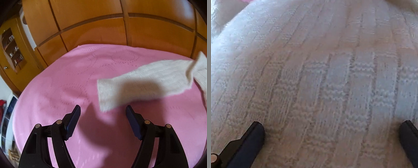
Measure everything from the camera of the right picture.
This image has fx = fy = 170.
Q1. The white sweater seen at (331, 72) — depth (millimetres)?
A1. 124 mm

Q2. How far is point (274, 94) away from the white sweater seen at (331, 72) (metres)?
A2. 0.045 m

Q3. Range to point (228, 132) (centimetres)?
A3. 11.5 cm

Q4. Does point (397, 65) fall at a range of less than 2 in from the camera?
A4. No

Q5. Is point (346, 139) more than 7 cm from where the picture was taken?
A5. Yes

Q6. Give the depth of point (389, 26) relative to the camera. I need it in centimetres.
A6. 16.2 cm

